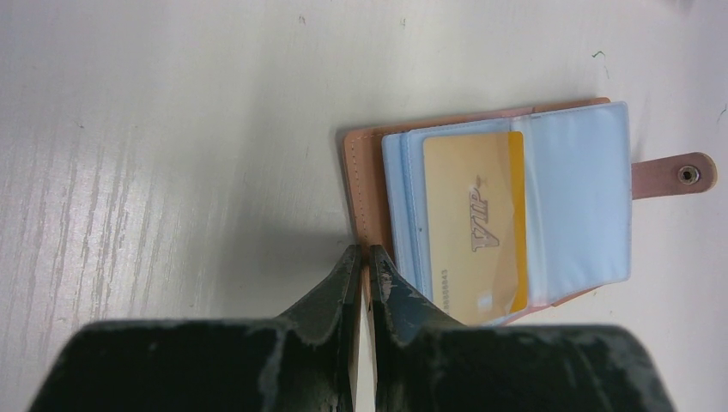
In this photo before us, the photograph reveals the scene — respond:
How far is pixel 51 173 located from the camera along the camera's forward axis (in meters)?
0.111

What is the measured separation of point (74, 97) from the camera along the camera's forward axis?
112 mm

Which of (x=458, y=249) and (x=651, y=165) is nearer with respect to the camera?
(x=458, y=249)

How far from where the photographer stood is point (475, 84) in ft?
0.566

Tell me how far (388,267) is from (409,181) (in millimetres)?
43

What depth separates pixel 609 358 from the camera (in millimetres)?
31

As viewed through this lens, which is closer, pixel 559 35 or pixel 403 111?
pixel 403 111

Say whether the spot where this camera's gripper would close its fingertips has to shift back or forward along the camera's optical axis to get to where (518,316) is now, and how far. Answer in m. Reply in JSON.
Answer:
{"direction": "forward", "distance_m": 0.031}

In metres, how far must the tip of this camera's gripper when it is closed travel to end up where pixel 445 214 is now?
0.037

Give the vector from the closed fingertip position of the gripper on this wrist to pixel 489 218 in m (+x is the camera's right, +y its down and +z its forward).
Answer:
(0.054, -0.014, 0.013)

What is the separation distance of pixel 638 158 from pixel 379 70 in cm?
17.9

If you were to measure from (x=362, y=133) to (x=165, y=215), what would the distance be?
0.253 ft

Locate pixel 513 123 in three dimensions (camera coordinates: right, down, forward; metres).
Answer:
(0.064, -0.038, 0.166)

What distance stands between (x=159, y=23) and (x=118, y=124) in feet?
0.116

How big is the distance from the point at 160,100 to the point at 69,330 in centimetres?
7.8

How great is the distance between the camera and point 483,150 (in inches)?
6.19

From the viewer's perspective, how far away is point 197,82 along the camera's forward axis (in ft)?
0.411

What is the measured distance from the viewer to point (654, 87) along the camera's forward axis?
0.750ft

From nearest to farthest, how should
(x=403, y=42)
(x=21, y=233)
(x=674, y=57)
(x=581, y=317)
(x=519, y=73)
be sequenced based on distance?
(x=21, y=233) → (x=403, y=42) → (x=519, y=73) → (x=581, y=317) → (x=674, y=57)

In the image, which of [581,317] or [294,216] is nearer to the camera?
[294,216]

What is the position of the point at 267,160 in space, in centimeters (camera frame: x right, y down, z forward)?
(-3.8, -1.7, 13.6)

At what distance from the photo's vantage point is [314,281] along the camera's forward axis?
14.7 cm

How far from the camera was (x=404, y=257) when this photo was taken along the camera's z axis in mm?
148

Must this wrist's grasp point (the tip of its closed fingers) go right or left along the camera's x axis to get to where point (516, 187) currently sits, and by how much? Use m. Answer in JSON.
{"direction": "right", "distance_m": 0.068}

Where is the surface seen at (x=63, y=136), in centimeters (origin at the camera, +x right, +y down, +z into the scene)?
(-9.3, -2.1, 11.1)

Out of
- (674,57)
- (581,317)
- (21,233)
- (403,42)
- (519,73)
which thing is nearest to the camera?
(21,233)
